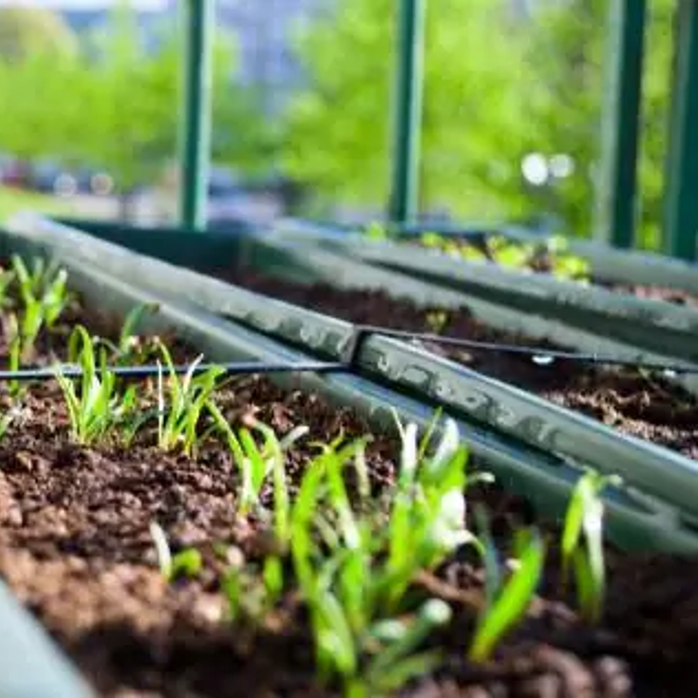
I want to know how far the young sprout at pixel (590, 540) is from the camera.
63.4cm.
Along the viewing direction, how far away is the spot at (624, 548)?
68.7cm.
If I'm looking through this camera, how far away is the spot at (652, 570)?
65.9cm.
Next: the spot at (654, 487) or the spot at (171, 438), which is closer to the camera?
The spot at (654, 487).
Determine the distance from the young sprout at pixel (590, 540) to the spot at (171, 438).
21.4cm.
